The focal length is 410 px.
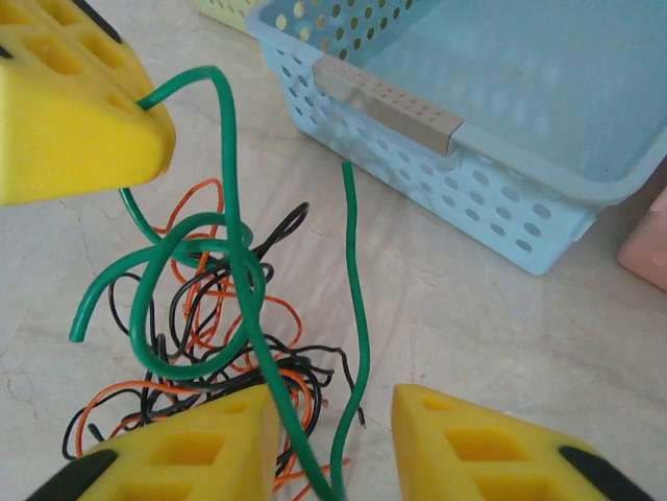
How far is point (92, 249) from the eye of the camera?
266 mm

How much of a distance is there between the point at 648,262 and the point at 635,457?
8.7 cm

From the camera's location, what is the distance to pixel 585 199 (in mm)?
139

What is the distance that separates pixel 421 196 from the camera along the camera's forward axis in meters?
0.233

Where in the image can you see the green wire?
(224,157)

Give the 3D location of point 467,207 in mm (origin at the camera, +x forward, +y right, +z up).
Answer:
(208, 71, 23)

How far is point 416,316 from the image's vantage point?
0.695 feet

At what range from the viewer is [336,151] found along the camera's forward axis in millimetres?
273

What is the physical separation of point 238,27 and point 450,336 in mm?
323

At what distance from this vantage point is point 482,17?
32.5 centimetres

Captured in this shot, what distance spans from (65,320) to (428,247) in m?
0.218

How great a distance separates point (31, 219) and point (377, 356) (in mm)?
261

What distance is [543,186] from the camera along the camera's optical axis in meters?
0.146

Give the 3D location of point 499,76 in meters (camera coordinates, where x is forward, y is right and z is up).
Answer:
(0.289, 0.122, 0.124)

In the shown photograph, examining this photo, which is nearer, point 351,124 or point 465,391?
point 465,391

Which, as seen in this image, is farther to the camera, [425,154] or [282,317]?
[282,317]

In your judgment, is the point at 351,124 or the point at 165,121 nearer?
the point at 165,121

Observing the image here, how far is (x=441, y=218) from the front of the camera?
0.240 metres
